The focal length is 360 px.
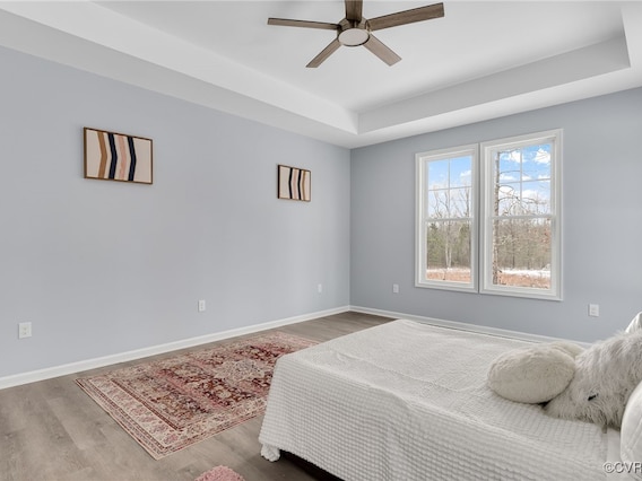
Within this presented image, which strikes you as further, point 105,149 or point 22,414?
point 105,149

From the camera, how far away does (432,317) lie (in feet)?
16.1

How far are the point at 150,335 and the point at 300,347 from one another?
1482mm

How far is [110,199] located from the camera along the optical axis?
3.26 m

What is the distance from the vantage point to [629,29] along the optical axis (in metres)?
2.64

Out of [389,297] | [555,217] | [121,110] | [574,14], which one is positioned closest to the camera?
[574,14]

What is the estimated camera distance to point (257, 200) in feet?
14.7

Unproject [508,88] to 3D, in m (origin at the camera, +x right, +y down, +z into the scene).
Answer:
(1.88, -1.53, 3.72)

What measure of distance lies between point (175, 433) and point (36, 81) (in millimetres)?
2873

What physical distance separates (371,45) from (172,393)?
293cm

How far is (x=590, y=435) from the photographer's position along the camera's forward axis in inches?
47.2

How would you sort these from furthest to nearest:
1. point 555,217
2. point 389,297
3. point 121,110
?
point 389,297
point 555,217
point 121,110

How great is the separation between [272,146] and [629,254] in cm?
397

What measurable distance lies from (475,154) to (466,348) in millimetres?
3098

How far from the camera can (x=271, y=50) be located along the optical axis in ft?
10.8

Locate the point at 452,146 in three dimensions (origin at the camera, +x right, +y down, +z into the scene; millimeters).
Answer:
(1680, -1207, 4713)

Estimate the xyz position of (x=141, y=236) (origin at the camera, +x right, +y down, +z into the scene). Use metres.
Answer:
(-1.73, -0.04, 3.47)

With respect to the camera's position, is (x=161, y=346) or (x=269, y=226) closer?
(x=161, y=346)

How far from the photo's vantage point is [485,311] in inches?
176

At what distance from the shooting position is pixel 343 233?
575 cm

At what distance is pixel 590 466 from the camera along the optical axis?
102 cm

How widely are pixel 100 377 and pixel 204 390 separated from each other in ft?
3.07

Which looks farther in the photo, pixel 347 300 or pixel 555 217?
pixel 347 300
